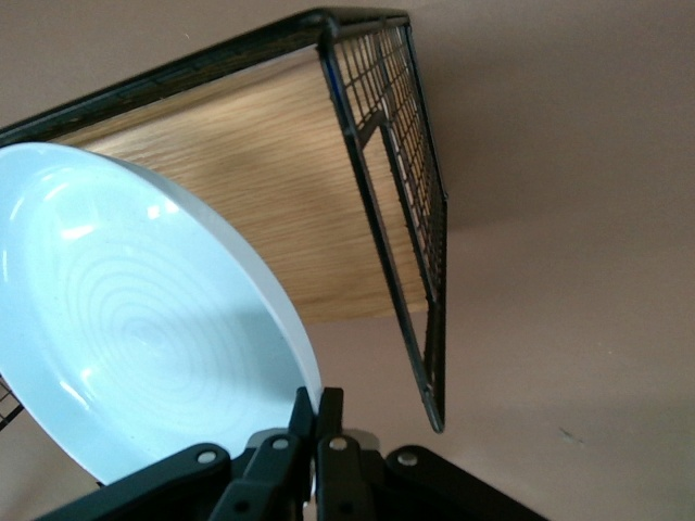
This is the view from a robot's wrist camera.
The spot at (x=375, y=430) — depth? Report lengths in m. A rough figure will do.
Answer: 0.56 metres, roughly.
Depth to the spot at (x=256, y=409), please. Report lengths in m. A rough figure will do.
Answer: Roughly 0.18 metres.
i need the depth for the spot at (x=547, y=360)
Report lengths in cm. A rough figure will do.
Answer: It's about 45 centimetres away.
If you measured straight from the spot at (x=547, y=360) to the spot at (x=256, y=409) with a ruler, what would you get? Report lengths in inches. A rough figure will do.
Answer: roughly 15 inches
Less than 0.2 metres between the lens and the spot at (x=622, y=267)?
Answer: Nope
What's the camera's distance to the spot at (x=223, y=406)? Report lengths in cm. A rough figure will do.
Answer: 19 centimetres or so.
